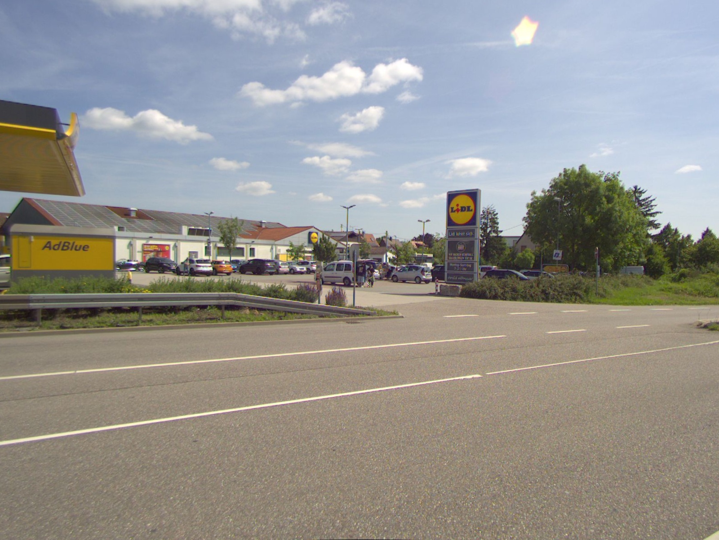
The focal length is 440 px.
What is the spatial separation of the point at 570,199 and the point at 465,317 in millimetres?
19671

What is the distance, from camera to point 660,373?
6.49 metres

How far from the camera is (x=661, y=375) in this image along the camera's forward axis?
21.0 ft

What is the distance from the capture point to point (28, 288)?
35.2 ft

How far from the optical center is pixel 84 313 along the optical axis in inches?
429

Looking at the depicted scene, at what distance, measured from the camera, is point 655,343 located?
920 centimetres

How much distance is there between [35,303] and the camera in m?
9.81

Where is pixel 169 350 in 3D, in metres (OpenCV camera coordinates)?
(-3.33, 1.36, 7.82)

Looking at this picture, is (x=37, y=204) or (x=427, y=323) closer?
(x=427, y=323)

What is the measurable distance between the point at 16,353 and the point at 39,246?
1141 centimetres

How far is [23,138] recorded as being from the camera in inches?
587

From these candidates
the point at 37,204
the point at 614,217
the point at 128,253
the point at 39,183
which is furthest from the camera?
the point at 37,204

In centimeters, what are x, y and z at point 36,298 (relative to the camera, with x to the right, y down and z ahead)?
(-713, 60, 989)

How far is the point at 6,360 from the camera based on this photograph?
6.93 metres

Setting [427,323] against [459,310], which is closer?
[427,323]

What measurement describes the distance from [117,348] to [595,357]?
840 centimetres

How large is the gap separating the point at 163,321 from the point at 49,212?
2258 inches

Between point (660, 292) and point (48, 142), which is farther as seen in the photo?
point (660, 292)

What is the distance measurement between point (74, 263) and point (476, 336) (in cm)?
1552

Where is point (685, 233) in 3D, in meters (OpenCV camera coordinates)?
(55.06, -5.94, 73.78)

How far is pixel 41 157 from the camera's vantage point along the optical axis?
17.7 m

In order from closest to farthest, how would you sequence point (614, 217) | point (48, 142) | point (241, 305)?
point (241, 305), point (48, 142), point (614, 217)

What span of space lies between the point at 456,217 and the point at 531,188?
353 inches
